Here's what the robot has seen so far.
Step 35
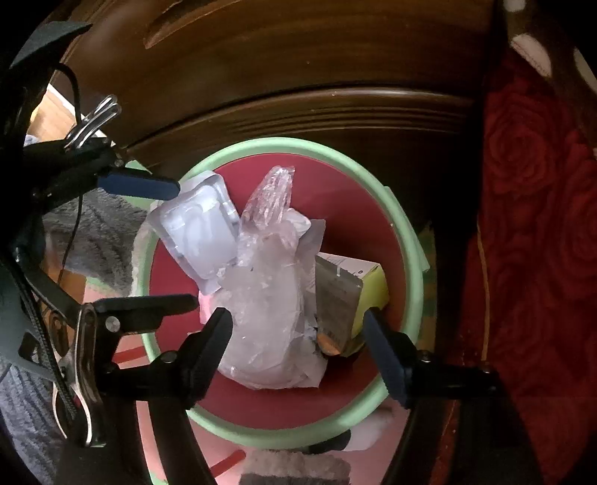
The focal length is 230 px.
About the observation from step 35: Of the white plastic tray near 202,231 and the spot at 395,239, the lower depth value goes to the spot at 395,239.
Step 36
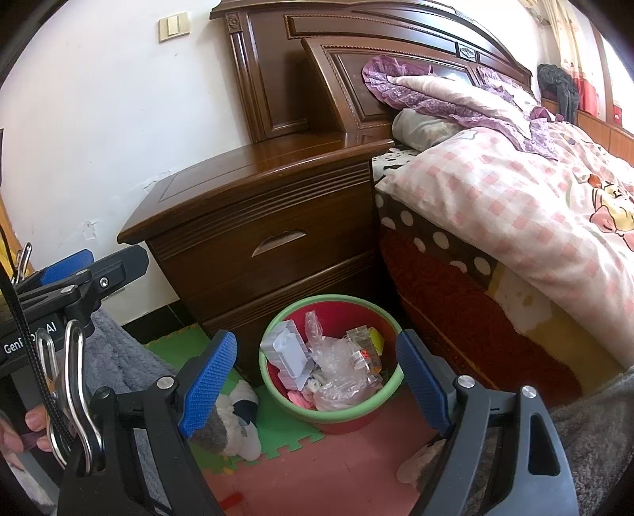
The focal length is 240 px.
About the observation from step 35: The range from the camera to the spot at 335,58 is 4.0 in.
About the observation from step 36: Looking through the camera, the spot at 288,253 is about 11.4 in away.
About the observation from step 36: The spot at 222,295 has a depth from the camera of 11.2 in.
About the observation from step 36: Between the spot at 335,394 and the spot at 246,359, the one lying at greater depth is the spot at 246,359.
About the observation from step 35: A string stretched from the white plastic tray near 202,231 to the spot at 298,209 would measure 3.5 in.
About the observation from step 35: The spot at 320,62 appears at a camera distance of 4.2 in.
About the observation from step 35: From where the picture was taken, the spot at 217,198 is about 7.4 in away.
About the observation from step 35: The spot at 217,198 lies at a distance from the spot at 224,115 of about 2.9 in.
